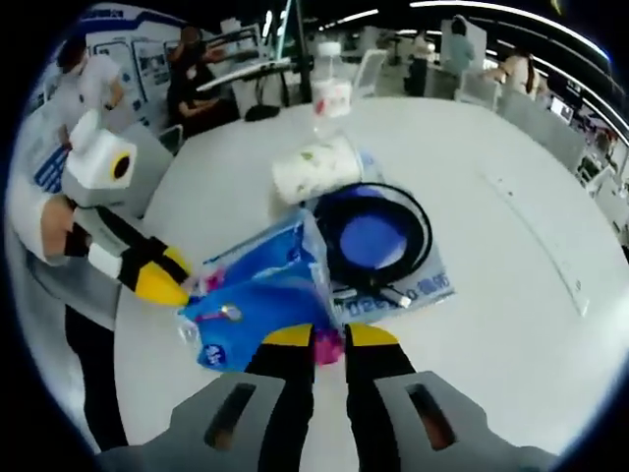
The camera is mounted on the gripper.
how wide would u say the paper cup at pixel (328, 164) is
Report lengths in inches. approx. 1.9 in
How far does the paper cup at pixel (328, 164) extend at its longest in inches? approx. 3.4 in
Distance from camera: which is greater, the small bottle at pixel (330, 81) or the paper cup at pixel (328, 164)? the small bottle
